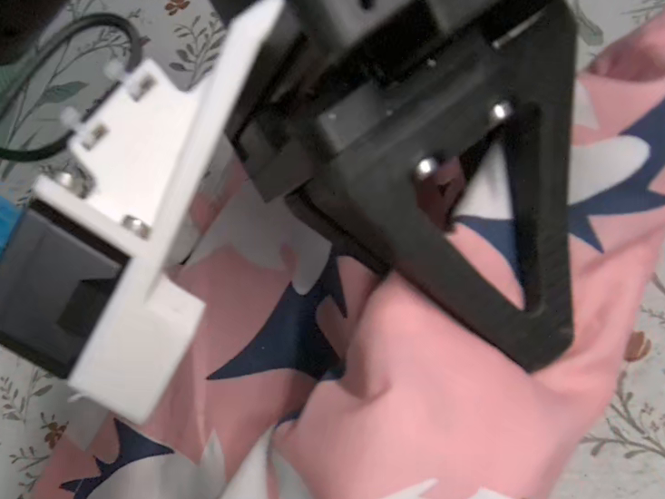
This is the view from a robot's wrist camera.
more distant: the spot at (656, 464) or the spot at (353, 206) ... The spot at (656, 464).
estimated depth of the spot at (72, 298) ... 13.0 centimetres.
distance from camera to the spot at (6, 490) ... 26.5 centimetres.
the spot at (616, 490) vs the spot at (575, 294) closest ... The spot at (575, 294).
the spot at (126, 448) range from camera ... 23.4 centimetres.
